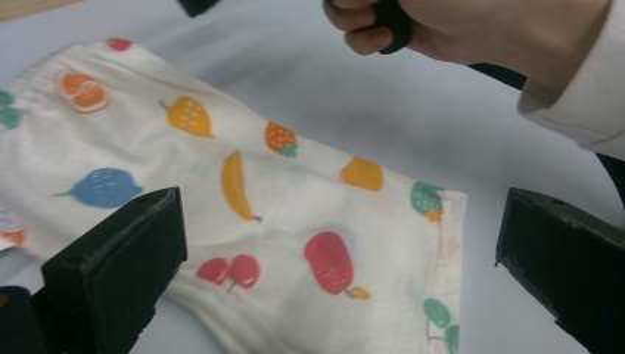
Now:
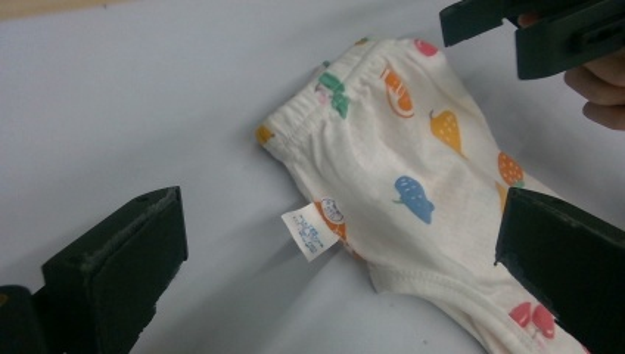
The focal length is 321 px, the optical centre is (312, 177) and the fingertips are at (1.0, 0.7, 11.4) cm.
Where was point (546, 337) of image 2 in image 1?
[244, 287]
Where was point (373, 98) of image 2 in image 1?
[51, 102]
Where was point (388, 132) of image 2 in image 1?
[83, 131]
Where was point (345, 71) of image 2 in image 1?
[19, 84]
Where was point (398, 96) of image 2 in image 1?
[75, 95]
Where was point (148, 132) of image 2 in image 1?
out of view
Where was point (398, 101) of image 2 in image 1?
[75, 99]
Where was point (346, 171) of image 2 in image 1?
[20, 179]
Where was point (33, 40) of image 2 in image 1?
out of view
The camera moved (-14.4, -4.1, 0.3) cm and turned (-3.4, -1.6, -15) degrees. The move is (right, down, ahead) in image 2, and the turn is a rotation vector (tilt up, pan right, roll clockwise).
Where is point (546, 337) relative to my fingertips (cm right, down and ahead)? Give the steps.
In image 1: (244, 287)
Lens distortion: small
Corrected for the turn = (244, 287) rotated by (3.4, 1.6, 15) degrees = (231, 246)
Parallax in x = 231 − 546 = -315 px
Pixels from centre = 231 − 312 = -81 px
Depth = (focal length × move right − pixels from centre × move ahead) ÷ parallax = (321 × (-14.4) − (-81) × 0.3) ÷ (-315) = (-4622.4 − (-24.3)) ÷ (-315) = -4598.1 ÷ (-315) = 14.6 cm
Right of the camera = (x − centre x) × depth ÷ focal length = (546 − 312) × 14.6 ÷ 321 = 10.6 cm
Down from the camera = (y − centre y) × depth ÷ focal length = (337 − 177) × 14.6 ÷ 321 = 7.3 cm
From the fingertips = (right, down, depth) − fingertips = (10.6, 7.3, 14.6) − (1.0, 0.7, 11.4) = (9.6, 6.6, 3.2) cm
Would the fingertips close on that exact spot? no
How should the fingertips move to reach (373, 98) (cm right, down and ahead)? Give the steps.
In image 1: (51, 102)
Lens distortion: small
Corrected for the turn = (51, 102) rotated by (3.4, 1.6, 15) degrees = (91, 19)
Parallax in x = 91 − 373 = -282 px
Pixels from centre = 91 − 312 = -221 px
Depth = (focal length × move right − pixels from centre × move ahead) ÷ parallax = (321 × (-14.4) − (-221) × 0.3) ÷ (-282) = (-4622.4 − (-66.3)) ÷ (-282) = -4556.1 ÷ (-282) = 16.2 cm
Right of the camera = (x − centre x) × depth ÷ focal length = (373 − 312) × 16.2 ÷ 321 = 3.1 cm
Down from the camera = (y − centre y) × depth ÷ focal length = (98 − 177) × 16.2 ÷ 321 = -4.0 cm
From the fingertips = (right, down, depth) − fingertips = (3.1, -4.0, 16.2) − (1.0, 0.7, 11.4) = (2.1, -4.7, 4.8) cm
Would the fingertips close on that exact spot? no
